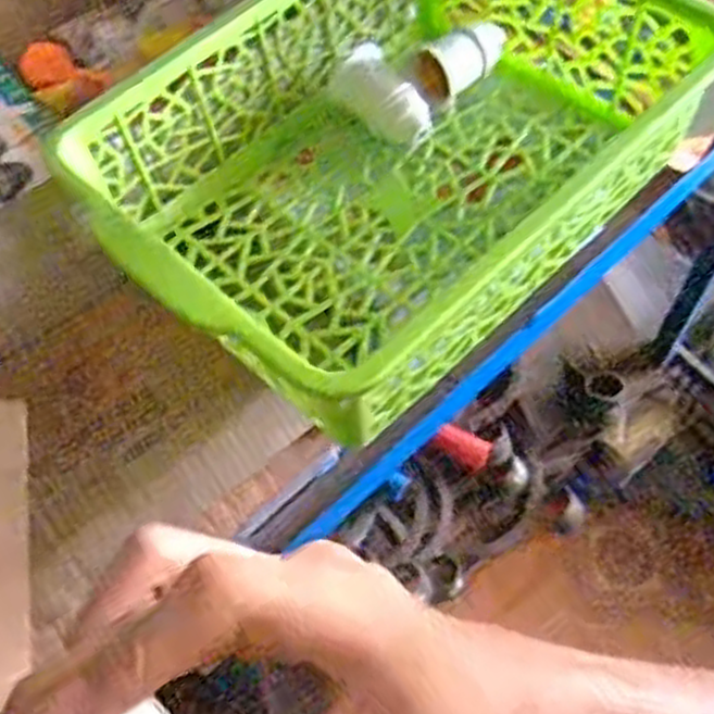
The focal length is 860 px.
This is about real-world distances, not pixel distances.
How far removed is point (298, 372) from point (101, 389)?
0.181 metres

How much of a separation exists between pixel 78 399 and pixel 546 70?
329mm

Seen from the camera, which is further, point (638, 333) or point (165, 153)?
point (638, 333)

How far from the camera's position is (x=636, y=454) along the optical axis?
1.114 meters

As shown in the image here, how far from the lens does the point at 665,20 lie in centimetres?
43.6

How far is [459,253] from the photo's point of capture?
45.6cm

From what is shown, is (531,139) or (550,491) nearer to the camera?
(531,139)

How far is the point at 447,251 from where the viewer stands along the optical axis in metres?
0.457

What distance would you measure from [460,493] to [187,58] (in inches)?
27.04

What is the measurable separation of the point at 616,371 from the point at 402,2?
0.686 meters

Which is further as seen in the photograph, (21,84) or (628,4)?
(21,84)

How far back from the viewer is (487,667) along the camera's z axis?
10.84 inches

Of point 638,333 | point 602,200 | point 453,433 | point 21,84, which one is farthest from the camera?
point 638,333

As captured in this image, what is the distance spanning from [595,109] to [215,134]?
0.219 metres

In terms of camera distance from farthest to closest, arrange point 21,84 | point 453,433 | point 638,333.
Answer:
point 638,333
point 453,433
point 21,84

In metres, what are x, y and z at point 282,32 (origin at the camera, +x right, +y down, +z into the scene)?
(-0.042, -0.182, 0.476)

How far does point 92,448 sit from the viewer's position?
0.457m

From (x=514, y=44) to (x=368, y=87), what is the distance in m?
0.095

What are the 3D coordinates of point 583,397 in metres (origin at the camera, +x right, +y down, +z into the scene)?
(0.283, 0.050, 1.095)

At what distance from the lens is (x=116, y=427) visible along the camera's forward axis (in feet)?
1.517

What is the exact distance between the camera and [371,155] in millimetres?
500

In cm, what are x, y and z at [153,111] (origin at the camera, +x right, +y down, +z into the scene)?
(-10.6, -12.8, 44.3)

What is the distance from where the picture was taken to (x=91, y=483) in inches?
17.70
